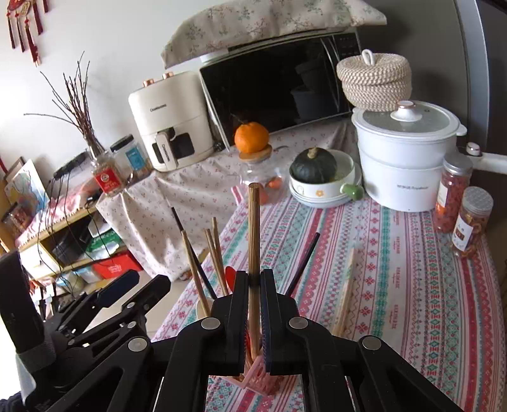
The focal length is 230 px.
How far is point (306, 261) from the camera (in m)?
0.417
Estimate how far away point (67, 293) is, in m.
0.891
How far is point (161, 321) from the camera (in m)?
0.778
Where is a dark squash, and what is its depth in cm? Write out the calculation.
Position in the image: (314, 166)
Edges: (291, 164), (337, 166)
Size in pixels = sqrt((337 - 291)^2 + (166 - 164)^2) = 46 px
True size ≈ 10.5 cm
Distance from the camera = focal length * true size / size in pixels = 230 * 10.5 / 46 = 52.5 cm
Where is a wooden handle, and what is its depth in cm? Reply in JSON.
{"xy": [203, 299], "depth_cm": 22.7}
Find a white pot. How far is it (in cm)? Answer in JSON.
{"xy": [414, 136], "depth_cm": 30.5}
